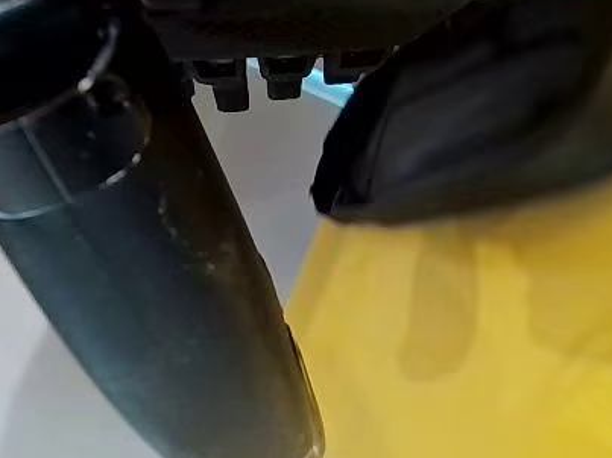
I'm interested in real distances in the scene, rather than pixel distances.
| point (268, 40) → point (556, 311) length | 14.1cm |
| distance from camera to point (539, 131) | 16.3cm |
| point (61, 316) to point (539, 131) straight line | 15.7cm |
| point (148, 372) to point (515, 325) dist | 14.9cm |
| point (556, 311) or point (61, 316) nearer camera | point (61, 316) |
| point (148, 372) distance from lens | 6.6cm |
